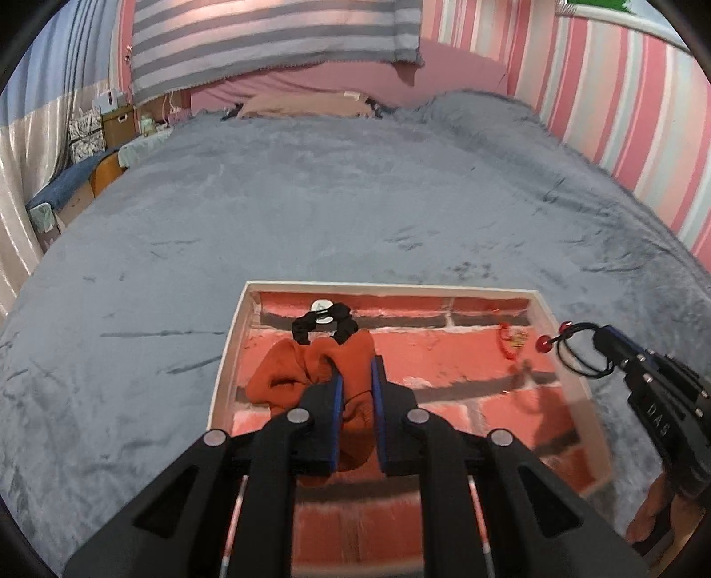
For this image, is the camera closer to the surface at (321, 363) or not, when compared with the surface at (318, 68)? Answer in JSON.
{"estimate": true}

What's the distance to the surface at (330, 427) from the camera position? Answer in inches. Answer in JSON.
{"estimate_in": 2.9}

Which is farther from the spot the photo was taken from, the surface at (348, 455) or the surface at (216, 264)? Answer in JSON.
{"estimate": "surface at (216, 264)"}

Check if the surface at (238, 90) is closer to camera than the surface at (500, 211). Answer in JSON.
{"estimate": false}

